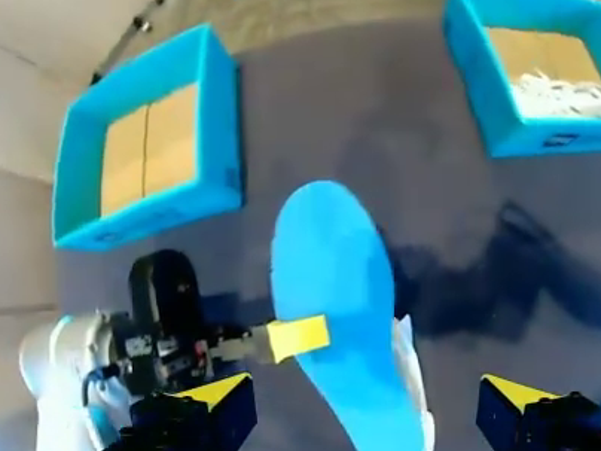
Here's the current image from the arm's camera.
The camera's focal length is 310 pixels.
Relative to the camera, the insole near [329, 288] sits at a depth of 218 millimeters.
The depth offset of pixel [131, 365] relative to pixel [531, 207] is -196 millimeters.
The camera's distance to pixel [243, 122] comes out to 545 millimeters.
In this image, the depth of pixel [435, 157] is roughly 455 millimeters.
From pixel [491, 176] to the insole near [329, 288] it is 372 millimeters.
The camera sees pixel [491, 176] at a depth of 429 millimeters.
